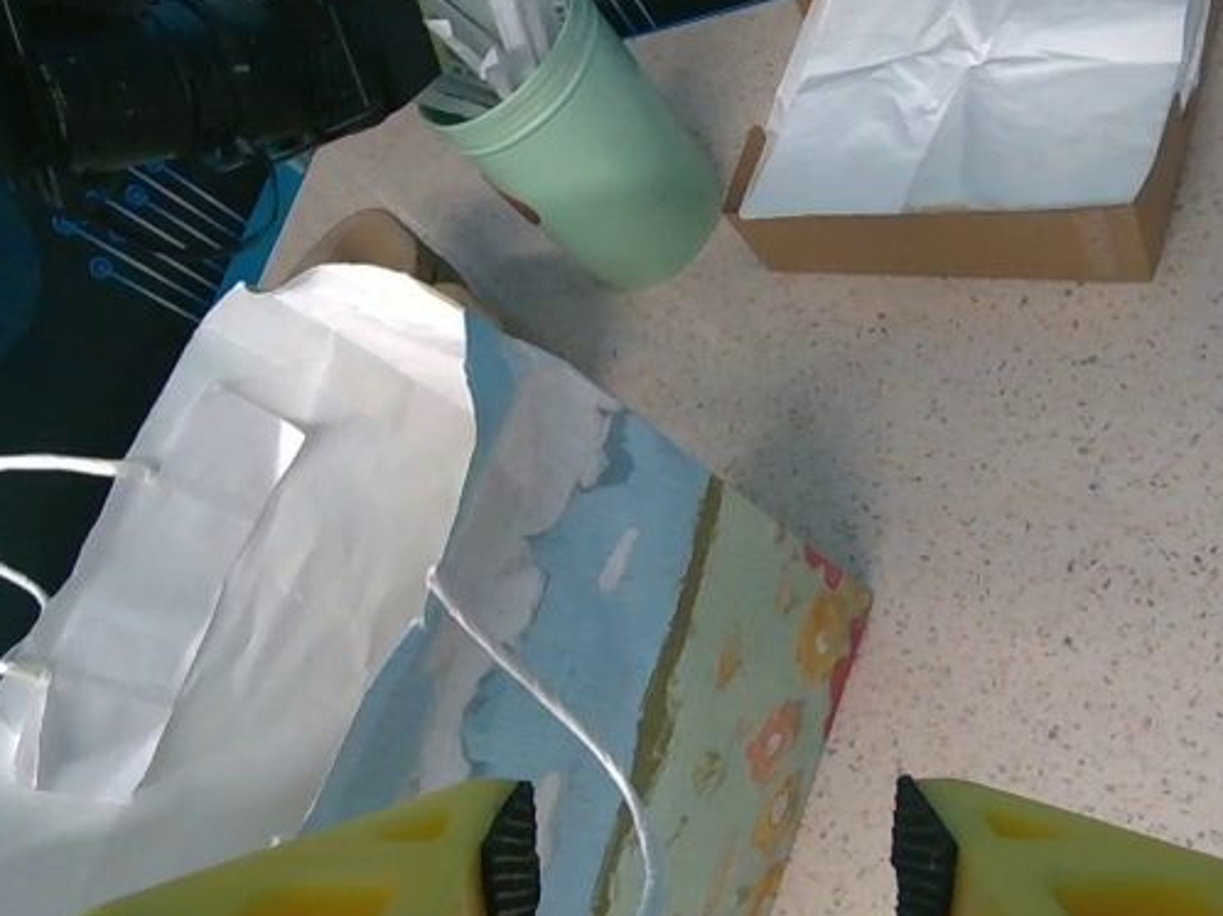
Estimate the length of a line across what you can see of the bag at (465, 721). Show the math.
Real size ≈ 28.2 cm
Endpoints: (63, 589), (794, 829)
Size in pixels = √((794 − 63)² + (829 − 589)²) = 769 px
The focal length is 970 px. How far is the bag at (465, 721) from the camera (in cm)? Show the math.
Depth = focal length × real size ÷ size in pixels = 970 × 28.2 ÷ 769 = 35.6 cm
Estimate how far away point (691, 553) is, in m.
0.317
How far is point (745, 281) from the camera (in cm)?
55.6
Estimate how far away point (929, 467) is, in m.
0.451
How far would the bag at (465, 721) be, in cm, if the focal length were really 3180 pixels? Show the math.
Depth = focal length × real size ÷ size in pixels = 3180 × 28.2 ÷ 769 = 116.6 cm
